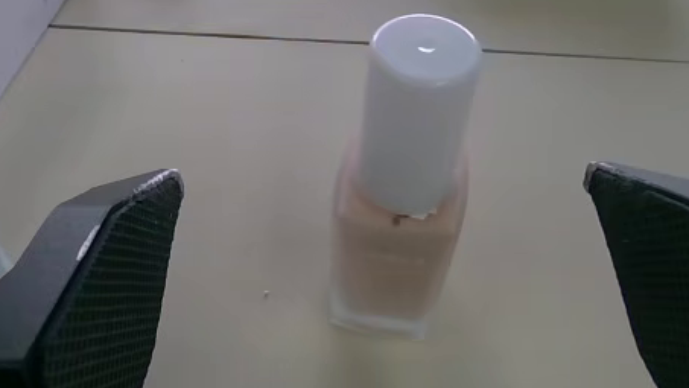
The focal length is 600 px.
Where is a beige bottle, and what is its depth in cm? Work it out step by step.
Pixel: (403, 178)
Edges: (342, 164), (465, 183)
Span in pixels = sqrt((465 - 342)**2 + (183 - 164)**2) = 124 px
True span ~ 3.2 cm
Distance = focal length * true span / span in pixels = 600 * 3.2 / 124 = 15.5 cm
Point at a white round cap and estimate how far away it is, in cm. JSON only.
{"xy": [426, 60], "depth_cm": 12.7}
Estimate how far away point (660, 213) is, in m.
0.081
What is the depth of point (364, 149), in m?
0.144
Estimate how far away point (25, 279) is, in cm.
6.5
